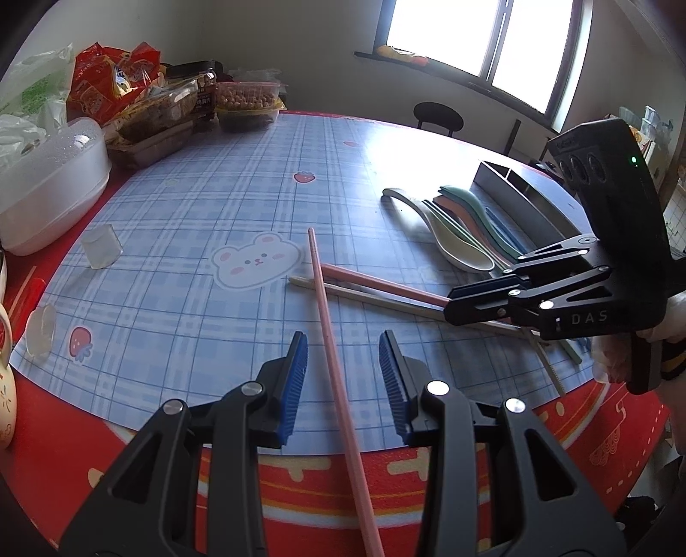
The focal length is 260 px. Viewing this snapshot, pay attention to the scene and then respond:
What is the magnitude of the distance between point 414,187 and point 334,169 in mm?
104

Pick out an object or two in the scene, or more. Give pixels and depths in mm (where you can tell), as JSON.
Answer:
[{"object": "metal tray", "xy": [515, 189], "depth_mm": 300}, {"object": "blue plaid mat", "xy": [215, 193], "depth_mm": 241}, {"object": "round table", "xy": [600, 429]}]

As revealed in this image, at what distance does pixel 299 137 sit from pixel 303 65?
36.74 inches

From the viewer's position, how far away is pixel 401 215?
0.262 meters

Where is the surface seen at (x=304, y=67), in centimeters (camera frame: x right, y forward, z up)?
(-18.0, 94.0, 96.4)

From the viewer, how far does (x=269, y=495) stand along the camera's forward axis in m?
0.087

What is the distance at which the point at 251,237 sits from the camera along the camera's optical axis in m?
0.203

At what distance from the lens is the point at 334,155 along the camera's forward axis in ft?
1.138

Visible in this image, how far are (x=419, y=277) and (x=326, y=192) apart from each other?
5.32 inches

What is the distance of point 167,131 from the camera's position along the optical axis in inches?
10.33

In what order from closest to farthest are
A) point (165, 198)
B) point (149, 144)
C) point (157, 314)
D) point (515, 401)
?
point (515, 401) → point (157, 314) → point (165, 198) → point (149, 144)

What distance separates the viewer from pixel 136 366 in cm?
11.3

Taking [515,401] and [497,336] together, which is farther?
[497,336]

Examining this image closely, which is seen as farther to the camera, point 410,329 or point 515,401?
point 410,329

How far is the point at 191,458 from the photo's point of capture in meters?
0.053

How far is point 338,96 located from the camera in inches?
41.83

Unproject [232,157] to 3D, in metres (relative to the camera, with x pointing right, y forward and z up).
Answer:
(-0.148, 0.307, 0.159)

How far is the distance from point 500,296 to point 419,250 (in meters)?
0.094
